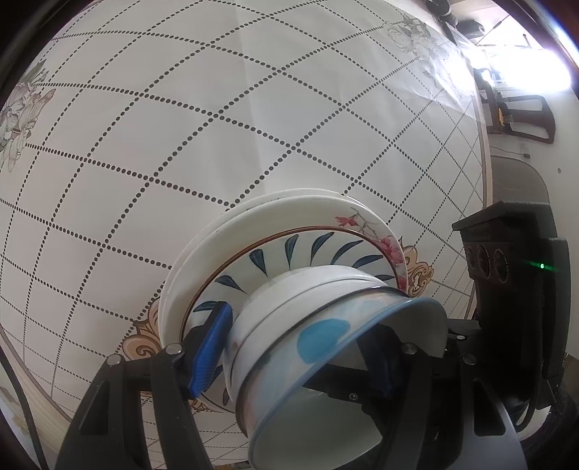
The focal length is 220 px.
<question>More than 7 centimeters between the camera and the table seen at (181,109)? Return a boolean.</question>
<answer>True</answer>
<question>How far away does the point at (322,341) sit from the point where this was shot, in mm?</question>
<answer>72 millimeters</answer>
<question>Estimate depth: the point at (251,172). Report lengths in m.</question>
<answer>0.151 meters</answer>
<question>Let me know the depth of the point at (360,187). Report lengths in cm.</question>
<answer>18.7 centimeters</answer>
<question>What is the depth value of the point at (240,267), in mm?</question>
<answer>136 millimeters</answer>
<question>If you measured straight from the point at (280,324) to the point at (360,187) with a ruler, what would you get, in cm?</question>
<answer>14.7 centimeters</answer>
